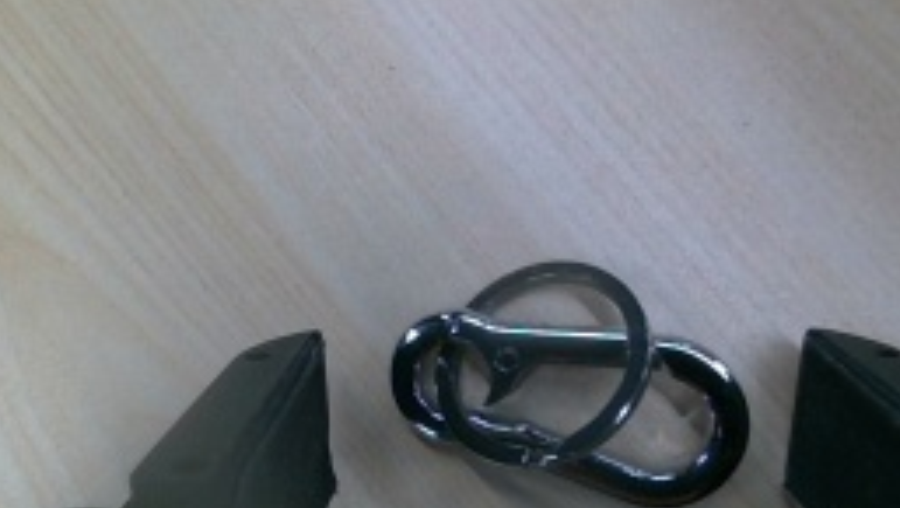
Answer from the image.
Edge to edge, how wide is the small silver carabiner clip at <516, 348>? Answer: The estimated width of the small silver carabiner clip at <516, 348> is 1.1 inches.
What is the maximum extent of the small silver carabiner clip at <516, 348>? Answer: The longest visible dimension of the small silver carabiner clip at <516, 348> is 1.9 inches.
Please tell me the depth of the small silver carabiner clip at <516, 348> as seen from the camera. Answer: The scene depth at the small silver carabiner clip at <516, 348> is 4.2 inches.
